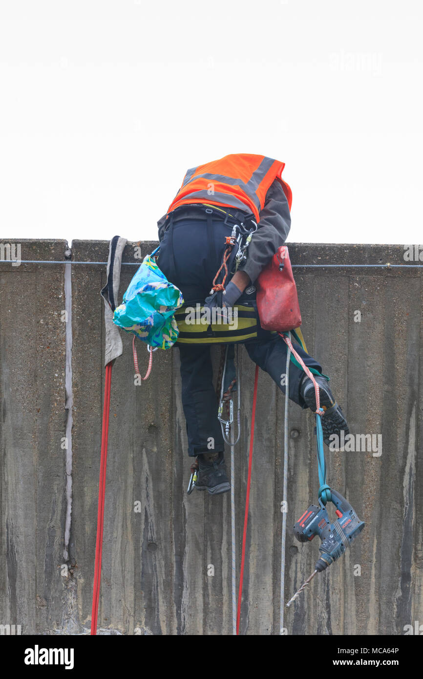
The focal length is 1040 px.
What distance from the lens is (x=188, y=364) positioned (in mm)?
6527

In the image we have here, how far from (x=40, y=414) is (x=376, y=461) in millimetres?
2306

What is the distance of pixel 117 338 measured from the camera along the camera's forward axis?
21.6 feet

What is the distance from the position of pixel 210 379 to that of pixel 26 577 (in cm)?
196

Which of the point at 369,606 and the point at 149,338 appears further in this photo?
the point at 369,606

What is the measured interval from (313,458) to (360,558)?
2.53 ft

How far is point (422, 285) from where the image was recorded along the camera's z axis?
7.00 meters

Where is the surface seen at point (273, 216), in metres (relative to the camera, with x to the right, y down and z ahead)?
(0.37, -0.73, 6.18)

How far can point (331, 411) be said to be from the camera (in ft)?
19.2

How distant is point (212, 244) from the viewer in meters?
5.77

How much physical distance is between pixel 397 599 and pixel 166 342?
2.68 metres

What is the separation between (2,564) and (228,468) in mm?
1690

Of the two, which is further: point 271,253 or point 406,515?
point 406,515

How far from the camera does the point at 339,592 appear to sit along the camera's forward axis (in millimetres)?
7195

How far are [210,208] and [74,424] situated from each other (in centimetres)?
202

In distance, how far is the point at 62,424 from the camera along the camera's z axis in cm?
706

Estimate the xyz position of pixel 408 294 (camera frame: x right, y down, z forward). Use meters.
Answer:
(1.32, -0.30, 7.01)

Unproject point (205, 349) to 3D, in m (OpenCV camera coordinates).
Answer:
(-0.04, 0.06, 6.48)

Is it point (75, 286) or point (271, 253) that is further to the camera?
point (75, 286)

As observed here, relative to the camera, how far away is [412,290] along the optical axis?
700 centimetres

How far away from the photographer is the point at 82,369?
7.04m
